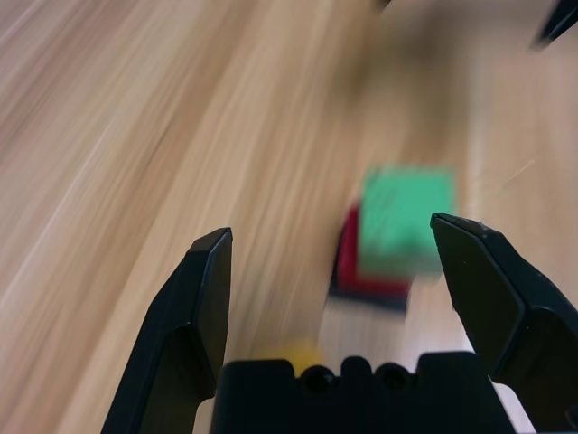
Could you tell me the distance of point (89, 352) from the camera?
226mm

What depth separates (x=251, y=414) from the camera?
56mm

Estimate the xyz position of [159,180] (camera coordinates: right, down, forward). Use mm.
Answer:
(-105, -31, 287)

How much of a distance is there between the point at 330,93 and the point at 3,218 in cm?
28.2

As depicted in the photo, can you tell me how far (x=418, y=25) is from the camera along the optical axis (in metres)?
0.34

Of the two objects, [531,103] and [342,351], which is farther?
[531,103]

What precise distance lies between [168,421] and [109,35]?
407 mm

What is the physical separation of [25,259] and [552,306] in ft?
1.02

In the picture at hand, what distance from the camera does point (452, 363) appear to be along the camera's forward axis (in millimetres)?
61

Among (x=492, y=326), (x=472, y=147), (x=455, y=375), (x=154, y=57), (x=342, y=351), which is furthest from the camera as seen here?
(x=154, y=57)

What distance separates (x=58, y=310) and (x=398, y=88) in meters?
0.31

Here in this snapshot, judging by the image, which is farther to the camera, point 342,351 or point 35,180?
point 35,180

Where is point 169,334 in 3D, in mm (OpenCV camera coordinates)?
(-25, 24, 73)

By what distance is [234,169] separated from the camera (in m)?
0.28

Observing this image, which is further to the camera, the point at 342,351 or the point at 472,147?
the point at 472,147

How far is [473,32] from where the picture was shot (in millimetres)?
324

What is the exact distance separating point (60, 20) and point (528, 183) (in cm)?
46.8

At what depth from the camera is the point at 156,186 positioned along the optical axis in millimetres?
285

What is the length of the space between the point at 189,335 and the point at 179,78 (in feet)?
1.03

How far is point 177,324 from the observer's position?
7.5 cm

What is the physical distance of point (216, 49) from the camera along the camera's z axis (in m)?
0.35

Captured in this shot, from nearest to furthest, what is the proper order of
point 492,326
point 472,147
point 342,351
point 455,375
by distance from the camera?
point 455,375, point 492,326, point 342,351, point 472,147

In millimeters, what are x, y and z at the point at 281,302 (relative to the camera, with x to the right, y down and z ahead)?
(-6, 54, 231)
